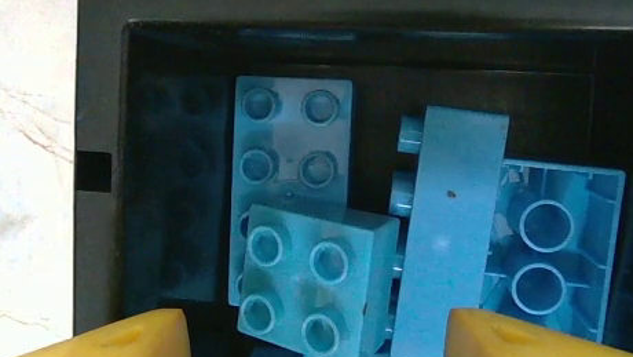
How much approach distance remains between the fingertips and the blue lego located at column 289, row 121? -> 2.4 in
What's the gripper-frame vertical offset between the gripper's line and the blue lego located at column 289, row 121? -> Up: 0.5 in
